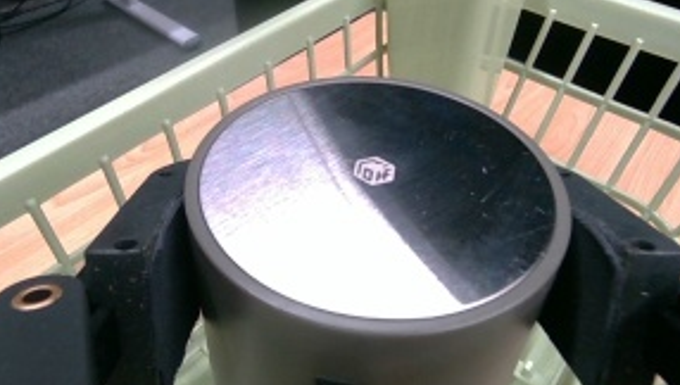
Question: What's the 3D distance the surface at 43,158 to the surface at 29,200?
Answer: Best guess: 16 millimeters.

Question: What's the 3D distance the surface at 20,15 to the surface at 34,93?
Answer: Best guess: 523 millimeters.

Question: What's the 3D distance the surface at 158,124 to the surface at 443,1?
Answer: Best guess: 154 millimeters.

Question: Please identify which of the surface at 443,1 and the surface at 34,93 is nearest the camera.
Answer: I'd say the surface at 443,1.

